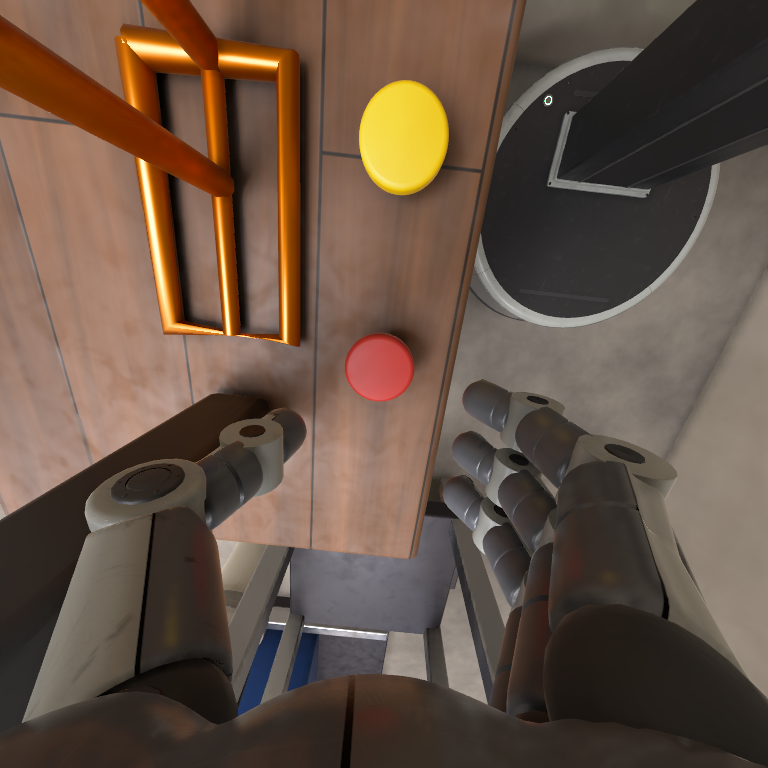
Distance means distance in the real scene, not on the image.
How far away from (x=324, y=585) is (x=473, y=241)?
1335mm

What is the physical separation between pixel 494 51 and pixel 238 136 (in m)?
0.18

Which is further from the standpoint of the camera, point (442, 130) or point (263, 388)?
point (263, 388)

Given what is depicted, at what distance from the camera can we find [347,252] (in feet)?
0.74

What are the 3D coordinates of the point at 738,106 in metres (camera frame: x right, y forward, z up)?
(0.477, 0.376, 0.373)

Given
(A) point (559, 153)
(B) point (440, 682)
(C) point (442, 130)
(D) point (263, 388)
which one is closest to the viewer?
(C) point (442, 130)

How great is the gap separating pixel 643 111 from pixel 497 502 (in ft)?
2.16

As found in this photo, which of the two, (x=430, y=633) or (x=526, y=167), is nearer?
(x=526, y=167)

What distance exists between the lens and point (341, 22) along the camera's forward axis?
0.596 feet

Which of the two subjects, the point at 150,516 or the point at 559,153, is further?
the point at 559,153

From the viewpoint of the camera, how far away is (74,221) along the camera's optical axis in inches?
8.84

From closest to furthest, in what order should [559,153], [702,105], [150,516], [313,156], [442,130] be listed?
[150,516] → [442,130] → [313,156] → [702,105] → [559,153]

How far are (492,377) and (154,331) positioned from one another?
1.07m

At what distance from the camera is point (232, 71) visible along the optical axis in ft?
0.59

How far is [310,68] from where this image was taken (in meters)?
0.19

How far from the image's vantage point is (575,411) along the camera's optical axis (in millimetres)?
1150

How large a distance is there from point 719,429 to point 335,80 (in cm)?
157.9

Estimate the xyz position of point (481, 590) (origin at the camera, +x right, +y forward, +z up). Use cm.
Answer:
(26.8, 76.7, -56.8)

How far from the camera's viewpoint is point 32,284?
0.793 ft

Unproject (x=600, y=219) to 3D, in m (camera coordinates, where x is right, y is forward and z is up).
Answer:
(0.540, 0.696, 0.410)

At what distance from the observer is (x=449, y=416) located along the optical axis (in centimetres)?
117.3

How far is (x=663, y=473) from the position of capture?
7.4cm

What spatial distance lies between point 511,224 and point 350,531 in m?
0.78
